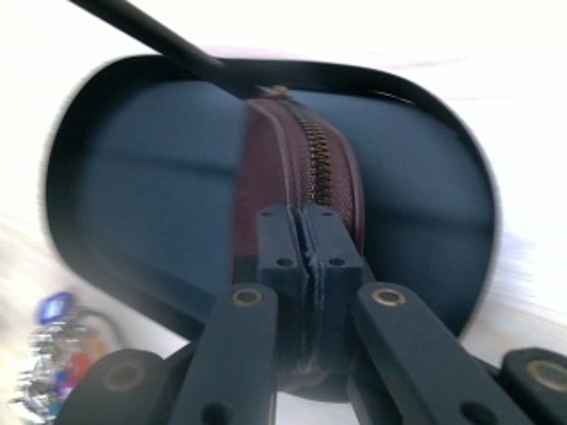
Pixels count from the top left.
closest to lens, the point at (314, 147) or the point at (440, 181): the point at (314, 147)
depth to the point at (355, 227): 136mm
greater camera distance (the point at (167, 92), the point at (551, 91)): the point at (167, 92)
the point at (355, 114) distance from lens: 202mm
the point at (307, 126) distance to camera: 156mm
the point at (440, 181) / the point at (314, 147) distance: 69mm
